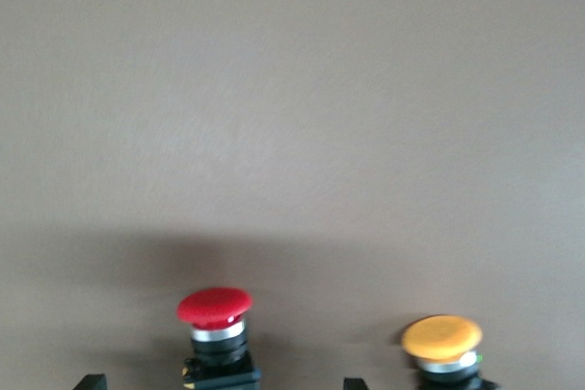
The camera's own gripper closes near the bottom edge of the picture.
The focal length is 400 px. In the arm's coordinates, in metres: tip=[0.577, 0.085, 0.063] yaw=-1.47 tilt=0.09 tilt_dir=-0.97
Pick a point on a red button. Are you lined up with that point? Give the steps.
Red button: pixel (212, 309)
Going straight down, the gripper lands at: (226, 352)
Gap right in the picture ≈ -0.006 m
Gap up in the picture ≈ 0.022 m
Picture right, in the arm's axes = (cos(yaw), sin(yaw)) = (cos(-1.47), sin(-1.47)) = (0.101, -0.995)
Picture up, in the arm's axes = (-sin(yaw), cos(yaw)) = (0.995, 0.101)
Move = gap right × picture right + gap up × picture up = -0.006 × (0.101, -0.995) + 0.022 × (0.995, 0.101) = (0.021, 0.008) m
New position = tip + move = (0.577, 0.085) + (0.021, 0.008) = (0.598, 0.093) m
Length of the move = √(0.021² + 0.008²) = 0.022 m
Lined up (within 0.02 m)? 0.022 ≥ 0.02, so no
